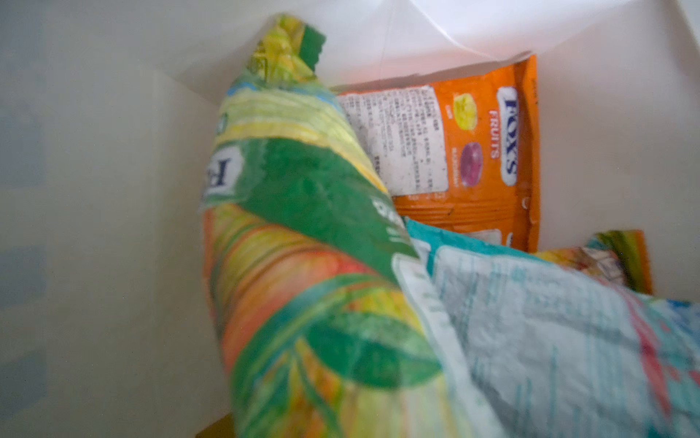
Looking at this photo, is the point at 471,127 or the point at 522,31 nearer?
the point at 522,31

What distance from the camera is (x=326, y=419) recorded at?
44 millimetres

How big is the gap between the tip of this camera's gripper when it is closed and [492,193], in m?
0.09

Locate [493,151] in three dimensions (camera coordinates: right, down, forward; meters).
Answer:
(0.065, -0.029, 0.109)

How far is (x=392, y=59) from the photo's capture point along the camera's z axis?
96mm

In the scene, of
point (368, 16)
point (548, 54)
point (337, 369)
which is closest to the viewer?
point (337, 369)

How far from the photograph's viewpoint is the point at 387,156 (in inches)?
4.20

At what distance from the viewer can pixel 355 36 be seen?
81mm

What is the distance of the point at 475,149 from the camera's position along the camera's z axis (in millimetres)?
108

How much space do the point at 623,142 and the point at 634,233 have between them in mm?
33

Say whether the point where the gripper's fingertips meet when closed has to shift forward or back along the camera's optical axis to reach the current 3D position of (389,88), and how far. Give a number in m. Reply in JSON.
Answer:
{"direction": "forward", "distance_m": 0.020}

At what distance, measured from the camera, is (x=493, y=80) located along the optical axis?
109mm

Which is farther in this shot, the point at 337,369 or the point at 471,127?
the point at 471,127

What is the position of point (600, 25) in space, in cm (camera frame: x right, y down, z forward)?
(8.8, -6.4, 8.5)

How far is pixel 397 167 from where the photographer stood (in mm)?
107

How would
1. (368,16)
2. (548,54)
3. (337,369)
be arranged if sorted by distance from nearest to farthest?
(337,369)
(368,16)
(548,54)

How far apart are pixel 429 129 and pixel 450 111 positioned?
1.2 centimetres

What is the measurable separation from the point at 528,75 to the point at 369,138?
0.07 m

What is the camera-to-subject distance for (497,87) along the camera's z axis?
10.9 centimetres

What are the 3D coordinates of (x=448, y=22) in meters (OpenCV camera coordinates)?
(0.031, -0.058, 0.076)

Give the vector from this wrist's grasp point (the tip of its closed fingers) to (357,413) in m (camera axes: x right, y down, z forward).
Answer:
(0.002, -0.019, -0.050)

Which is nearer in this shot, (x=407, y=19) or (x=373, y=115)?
(x=407, y=19)

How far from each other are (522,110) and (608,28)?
32 mm

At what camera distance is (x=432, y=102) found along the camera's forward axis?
0.11 m

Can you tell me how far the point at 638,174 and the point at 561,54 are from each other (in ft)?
0.17

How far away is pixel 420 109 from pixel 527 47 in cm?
4.6
